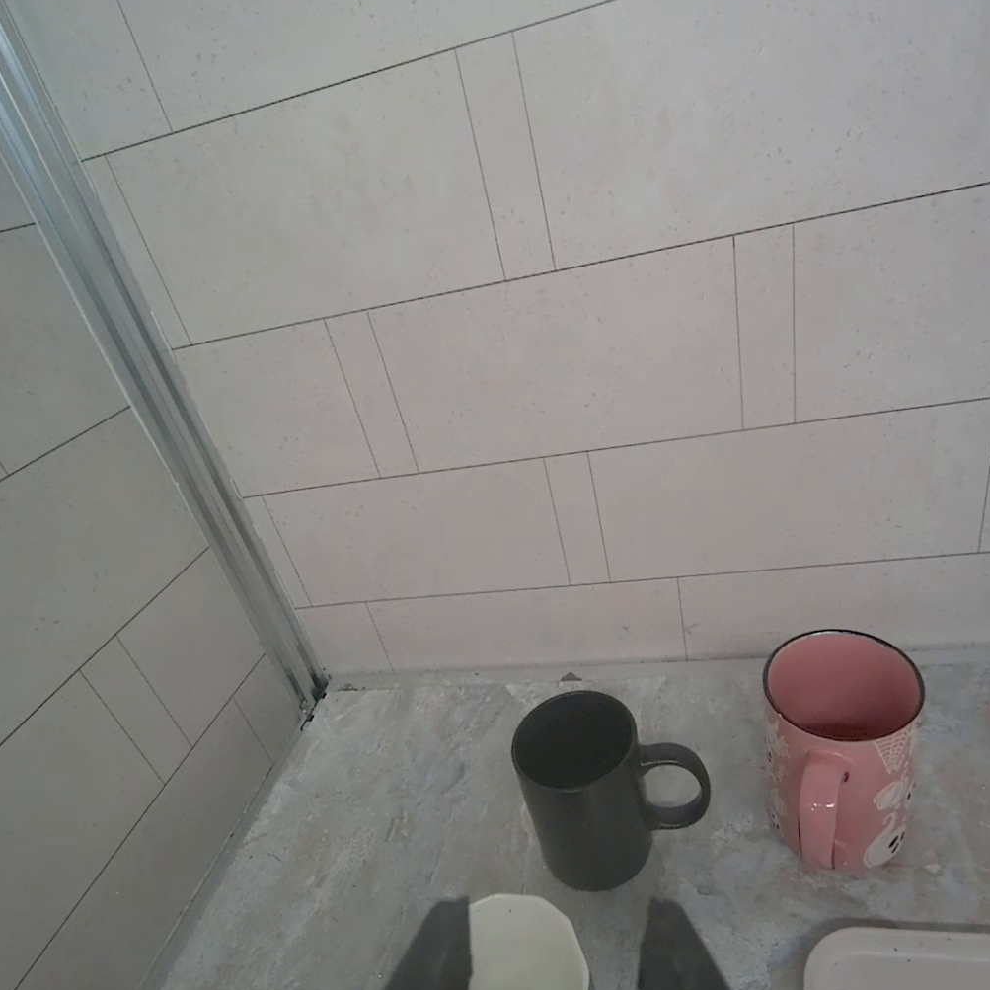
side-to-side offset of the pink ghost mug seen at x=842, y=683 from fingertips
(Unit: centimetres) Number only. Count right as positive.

18

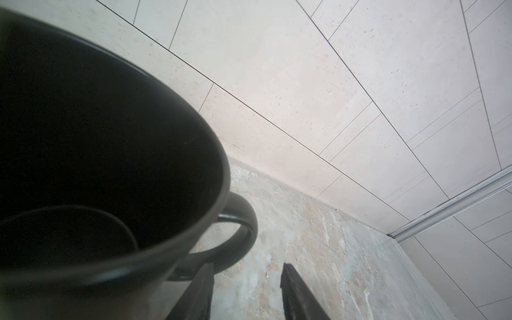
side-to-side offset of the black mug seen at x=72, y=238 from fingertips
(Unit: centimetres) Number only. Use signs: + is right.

-10

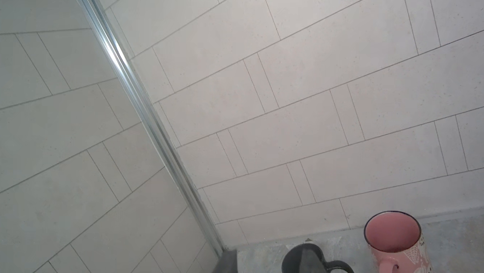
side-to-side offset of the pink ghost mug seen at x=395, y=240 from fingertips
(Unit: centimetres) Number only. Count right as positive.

23

